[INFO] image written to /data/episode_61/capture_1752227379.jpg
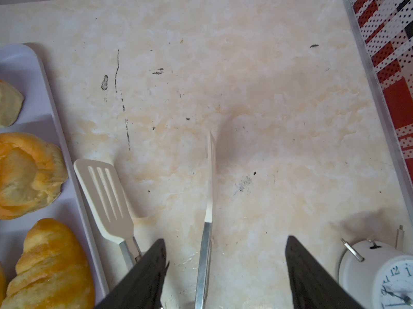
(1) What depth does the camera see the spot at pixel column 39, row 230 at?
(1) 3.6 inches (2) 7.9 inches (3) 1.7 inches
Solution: 2
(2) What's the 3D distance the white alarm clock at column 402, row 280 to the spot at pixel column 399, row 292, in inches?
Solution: 0.4 inches
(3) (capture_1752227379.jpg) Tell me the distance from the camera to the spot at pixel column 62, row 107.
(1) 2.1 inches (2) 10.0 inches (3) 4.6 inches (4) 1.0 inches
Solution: 2
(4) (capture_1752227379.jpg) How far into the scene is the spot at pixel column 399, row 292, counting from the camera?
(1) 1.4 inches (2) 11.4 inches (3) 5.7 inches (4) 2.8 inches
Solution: 3
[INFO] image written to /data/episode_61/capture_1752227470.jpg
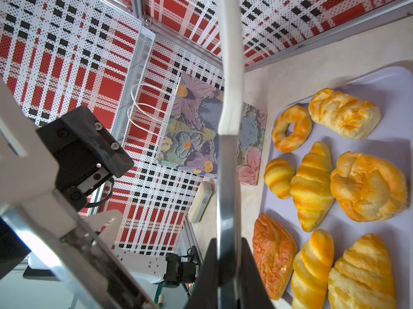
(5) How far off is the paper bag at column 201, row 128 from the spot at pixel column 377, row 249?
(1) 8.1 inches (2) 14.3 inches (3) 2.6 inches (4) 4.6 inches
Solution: 2
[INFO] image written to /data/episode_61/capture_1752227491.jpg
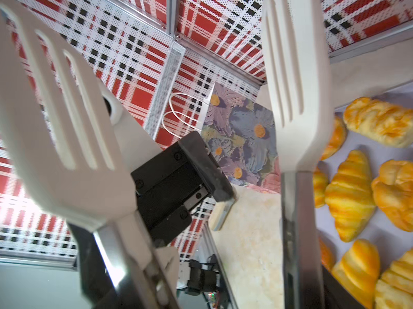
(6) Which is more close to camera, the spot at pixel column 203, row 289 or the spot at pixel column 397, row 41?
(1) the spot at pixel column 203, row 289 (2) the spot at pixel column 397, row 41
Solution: 2
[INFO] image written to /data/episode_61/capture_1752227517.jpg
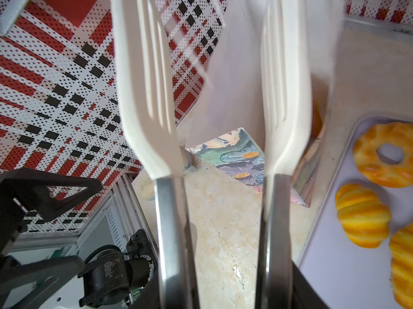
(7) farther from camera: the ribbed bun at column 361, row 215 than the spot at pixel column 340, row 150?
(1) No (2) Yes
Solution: 1
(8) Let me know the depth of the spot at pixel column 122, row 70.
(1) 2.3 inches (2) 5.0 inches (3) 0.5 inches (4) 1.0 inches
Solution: 1
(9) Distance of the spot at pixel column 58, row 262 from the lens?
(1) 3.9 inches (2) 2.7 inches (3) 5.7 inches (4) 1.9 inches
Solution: 3
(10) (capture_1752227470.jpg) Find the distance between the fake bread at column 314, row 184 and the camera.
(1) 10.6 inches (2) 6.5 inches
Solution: 1
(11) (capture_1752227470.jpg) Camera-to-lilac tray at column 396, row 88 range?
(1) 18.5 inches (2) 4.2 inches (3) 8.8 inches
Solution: 3
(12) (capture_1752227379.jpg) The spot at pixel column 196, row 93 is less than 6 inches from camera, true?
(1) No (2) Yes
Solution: 1
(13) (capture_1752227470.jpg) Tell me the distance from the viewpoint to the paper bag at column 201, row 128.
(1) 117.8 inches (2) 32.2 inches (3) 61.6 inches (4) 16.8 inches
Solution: 4
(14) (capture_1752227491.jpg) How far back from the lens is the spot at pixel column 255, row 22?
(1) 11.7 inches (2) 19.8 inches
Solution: 2
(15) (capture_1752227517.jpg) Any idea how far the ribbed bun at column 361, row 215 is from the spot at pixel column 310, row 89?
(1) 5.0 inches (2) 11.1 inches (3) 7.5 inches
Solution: 2
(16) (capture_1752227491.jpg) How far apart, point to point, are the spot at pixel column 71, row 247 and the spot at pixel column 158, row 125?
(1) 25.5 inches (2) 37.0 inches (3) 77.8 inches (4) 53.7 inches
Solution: 1
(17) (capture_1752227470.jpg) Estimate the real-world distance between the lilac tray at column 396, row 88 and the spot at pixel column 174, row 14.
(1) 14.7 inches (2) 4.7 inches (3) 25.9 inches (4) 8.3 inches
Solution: 3
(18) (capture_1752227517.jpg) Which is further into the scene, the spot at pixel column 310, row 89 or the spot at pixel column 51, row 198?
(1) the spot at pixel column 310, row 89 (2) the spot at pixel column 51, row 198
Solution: 2
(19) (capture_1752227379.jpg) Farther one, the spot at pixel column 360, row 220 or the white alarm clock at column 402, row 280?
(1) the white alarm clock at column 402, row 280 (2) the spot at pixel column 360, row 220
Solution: 2
